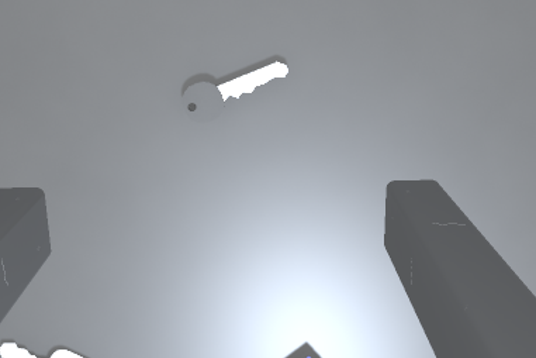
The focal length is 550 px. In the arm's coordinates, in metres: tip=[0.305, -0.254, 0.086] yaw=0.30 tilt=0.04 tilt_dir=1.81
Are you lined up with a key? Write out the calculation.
Key: pixel (217, 95)
Going straight down, the gripper lands at: (236, 105)
Gap right in the picture: about -0.009 m
Gap up in the picture: about 0.006 m
Picture right, in the arm's axes = (cos(yaw), sin(yaw)) = (cos(0.30), sin(0.30)) = (0.955, 0.296)
Picture up, in the arm's axes = (-sin(yaw), cos(yaw)) = (-0.296, 0.955)
Move = gap right * picture right + gap up * picture up = -0.009 * (0.955, 0.296) + 0.006 * (-0.296, 0.955) = (-0.010, 0.003) m
New position = tip + move = (0.305, -0.254) + (-0.010, 0.003) = (0.295, -0.251) m
Distance to move = sqrt((-0.010)^2 + 0.003^2) = 0.010 m
Lined up (within 0.02 m)? 0.010 < 0.02, so yes
